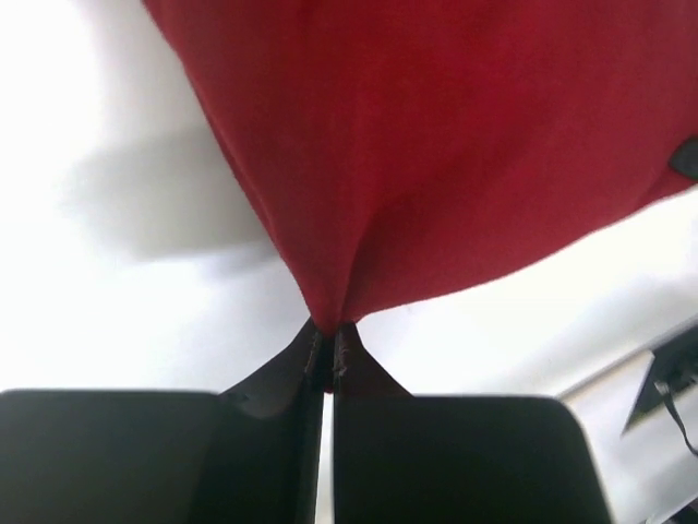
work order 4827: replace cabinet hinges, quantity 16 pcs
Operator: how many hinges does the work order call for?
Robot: 16 pcs
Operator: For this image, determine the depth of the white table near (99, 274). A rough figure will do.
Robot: The white table near (99, 274) appears at a camera distance of 6 inches.
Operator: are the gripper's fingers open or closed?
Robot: they're closed, pinching the fabric between their tips.
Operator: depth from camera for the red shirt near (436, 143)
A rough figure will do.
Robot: In this image, the depth of the red shirt near (436, 143) is roughly 6 inches.
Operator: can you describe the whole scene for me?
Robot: a piece of deep red fabric is stretched over a bright white surface, with its lower corner pinched between two dark gripper fingers. another small dark object touches the cloth at the right edge. there's also a dark item with a thin cable in the lower right.
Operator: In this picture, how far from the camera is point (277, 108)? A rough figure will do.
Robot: From the lens, point (277, 108) is about 5 inches away.
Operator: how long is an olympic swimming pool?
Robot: an olympic swimming pool is 50 meters long.
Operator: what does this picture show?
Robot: it shows a dark gripper holding the corner of a red cloth above a white surface.
